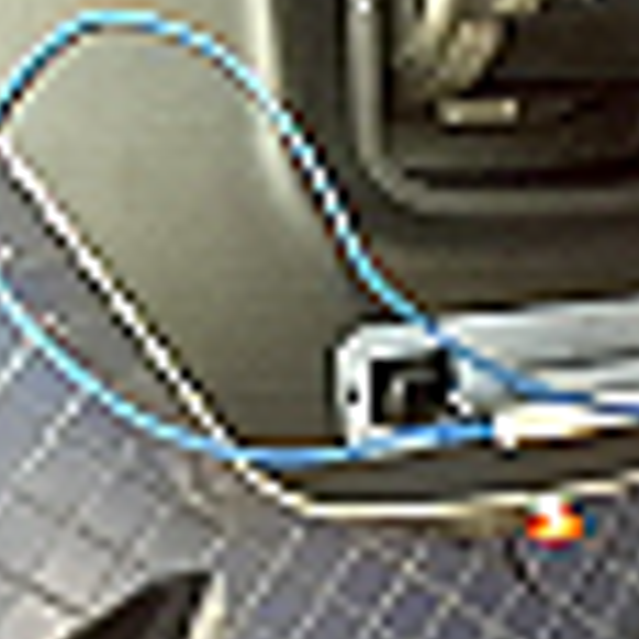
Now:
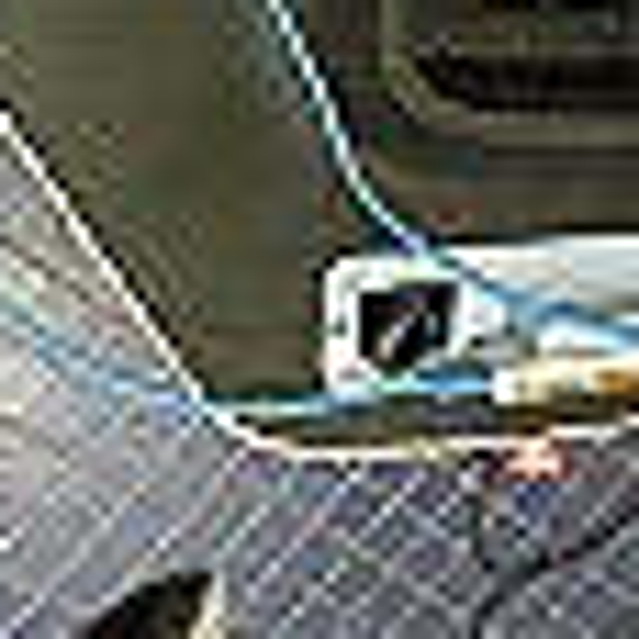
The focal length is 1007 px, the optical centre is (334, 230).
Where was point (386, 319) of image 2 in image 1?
[394, 384]
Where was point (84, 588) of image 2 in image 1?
out of view
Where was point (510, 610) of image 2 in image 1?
out of view
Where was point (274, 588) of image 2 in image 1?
out of view
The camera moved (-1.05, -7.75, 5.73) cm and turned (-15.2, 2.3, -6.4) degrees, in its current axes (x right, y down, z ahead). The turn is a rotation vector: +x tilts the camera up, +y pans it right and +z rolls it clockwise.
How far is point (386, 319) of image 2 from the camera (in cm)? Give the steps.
Same point in image 1: (394, 384)
Lens distortion: small
With the camera's turn undone = (394, 384) rotated by (15.2, -2.3, 6.4) degrees = (351, 119)
Shift in y = 119 - 319 = -200 px
Pixels from centre = 119 - 230 = -111 px
Depth = (focal length * move down - pixels from centre * move ahead) / shift = (1007 * (-7.75) - (-111) * 5.73) / (-200) = (-7804.25 - (-636.03)) / (-200) = -7168.22 / (-200) = 35.8 cm
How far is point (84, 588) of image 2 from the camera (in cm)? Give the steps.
Same point in image 1: out of view, so can't triangulate
Depth by eye ≈ 73.6 cm
